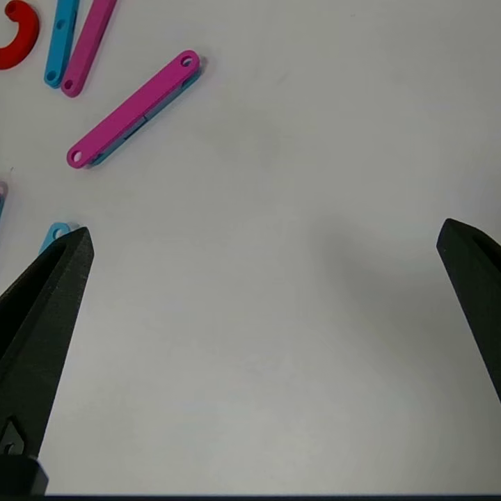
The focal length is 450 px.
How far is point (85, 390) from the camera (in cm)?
32.6
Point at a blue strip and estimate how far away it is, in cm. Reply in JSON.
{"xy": [99, 158], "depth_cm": 36.4}
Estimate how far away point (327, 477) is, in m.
0.262
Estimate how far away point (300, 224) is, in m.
0.300
